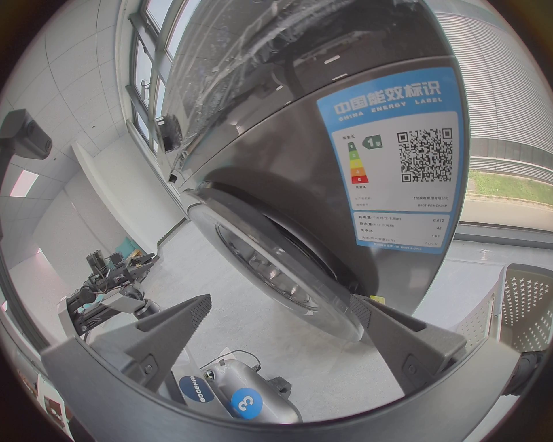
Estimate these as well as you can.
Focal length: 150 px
- What depth does the camera see the surface at column 354, row 191 at?
- It's about 3.4 inches away.
- Which is further off, the surface at column 304, row 273 or the surface at column 381, row 159?
- The surface at column 304, row 273 is further away.
- Depth estimate for the surface at column 185, row 261, please.
- About 66.5 inches.
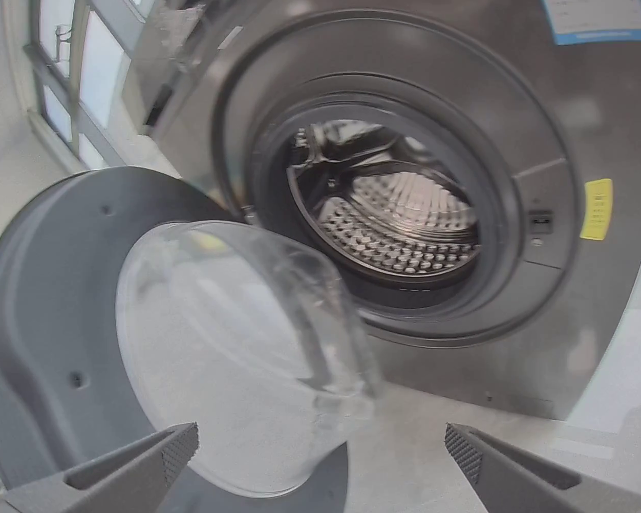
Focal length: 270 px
- What depth does the camera see the surface at column 312, row 70 at?
- It's about 8.0 inches away.
- Which is further off, the surface at column 233, row 98 or the surface at column 307, row 59?
- The surface at column 233, row 98 is further away.
- Depth estimate for the surface at column 448, row 368, please.
- About 15.8 inches.
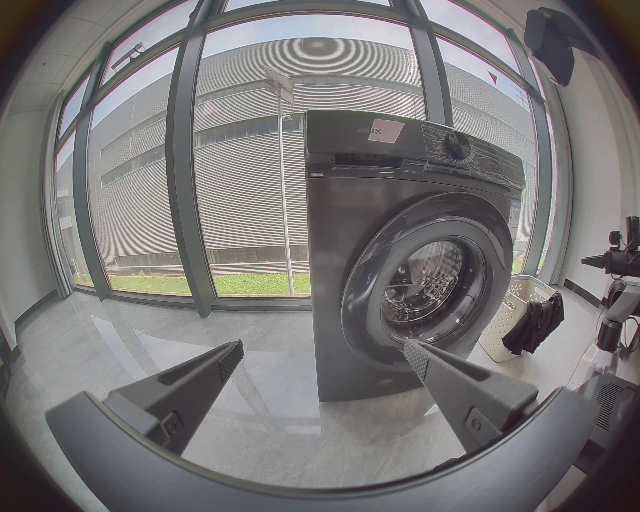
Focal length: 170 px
- What depth does the camera see the surface at column 254, row 364 at?
- It's about 26.2 inches away.
- Which is further off, the grey ribbed building @ column 240, row 166 or the surface at column 472, row 280?
- The grey ribbed building @ column 240, row 166 is further away.
- Depth estimate for the surface at column 169, row 217, please.
- About 35.4 inches.
